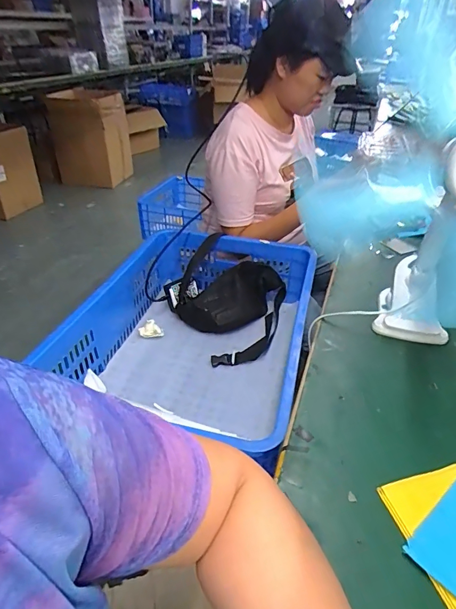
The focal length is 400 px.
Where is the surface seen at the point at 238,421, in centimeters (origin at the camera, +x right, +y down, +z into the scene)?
(1.9, 21.5, 73.6)

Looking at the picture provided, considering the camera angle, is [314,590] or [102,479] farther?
[314,590]

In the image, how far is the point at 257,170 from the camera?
3.335ft

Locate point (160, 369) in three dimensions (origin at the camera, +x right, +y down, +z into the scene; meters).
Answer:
(-0.142, 0.138, 0.839)

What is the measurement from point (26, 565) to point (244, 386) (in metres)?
0.637

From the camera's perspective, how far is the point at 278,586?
280mm

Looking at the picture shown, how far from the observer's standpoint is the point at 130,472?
9.42 inches

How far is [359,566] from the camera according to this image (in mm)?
361

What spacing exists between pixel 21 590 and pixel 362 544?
309mm

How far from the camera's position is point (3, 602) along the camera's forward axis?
175 mm

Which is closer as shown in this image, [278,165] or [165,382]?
[165,382]

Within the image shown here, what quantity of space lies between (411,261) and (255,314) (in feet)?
1.370

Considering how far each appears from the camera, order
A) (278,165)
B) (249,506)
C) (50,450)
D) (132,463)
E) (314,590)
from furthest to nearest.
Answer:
(278,165), (249,506), (314,590), (132,463), (50,450)

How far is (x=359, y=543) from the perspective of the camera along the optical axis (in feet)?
1.231

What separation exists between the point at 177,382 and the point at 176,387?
0.015 metres

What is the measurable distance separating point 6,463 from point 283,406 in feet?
1.353

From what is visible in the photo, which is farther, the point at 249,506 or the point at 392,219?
the point at 392,219

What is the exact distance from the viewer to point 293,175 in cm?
109.0

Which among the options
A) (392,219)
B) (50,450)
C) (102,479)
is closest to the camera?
(50,450)

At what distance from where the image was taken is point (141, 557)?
0.872 ft

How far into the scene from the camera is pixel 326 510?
0.399m

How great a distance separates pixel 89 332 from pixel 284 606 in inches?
22.91

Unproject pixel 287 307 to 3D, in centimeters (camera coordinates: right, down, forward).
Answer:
(15.3, 0.9, 102.5)
